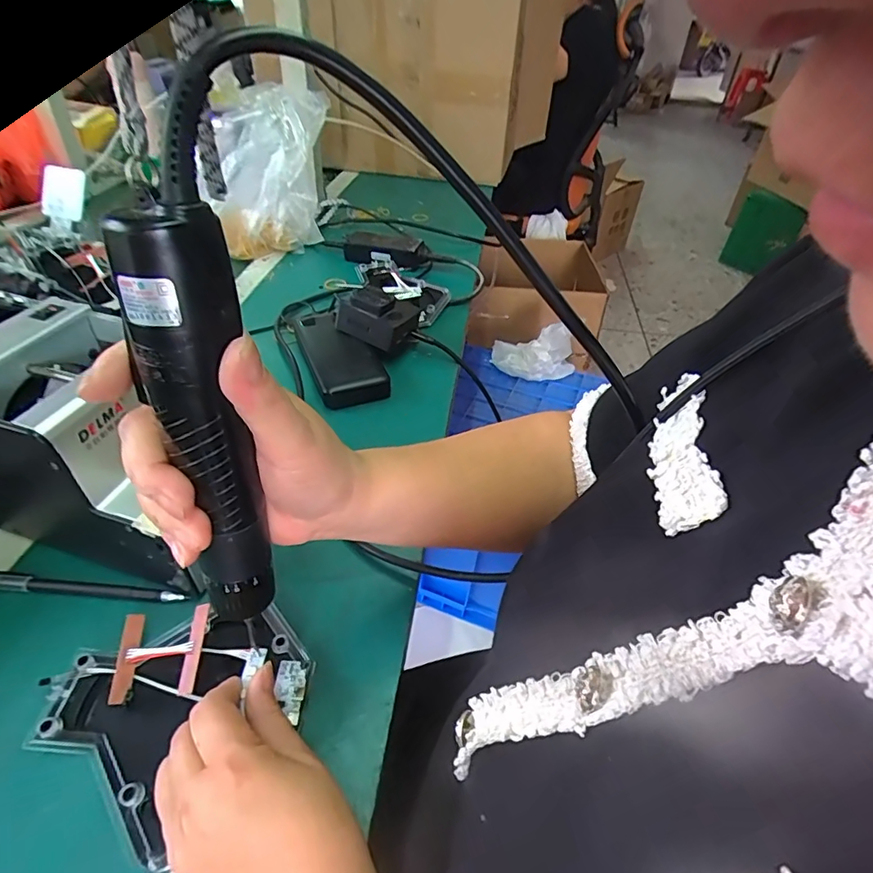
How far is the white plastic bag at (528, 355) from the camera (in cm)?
125.1
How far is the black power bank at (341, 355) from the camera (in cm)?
58.9
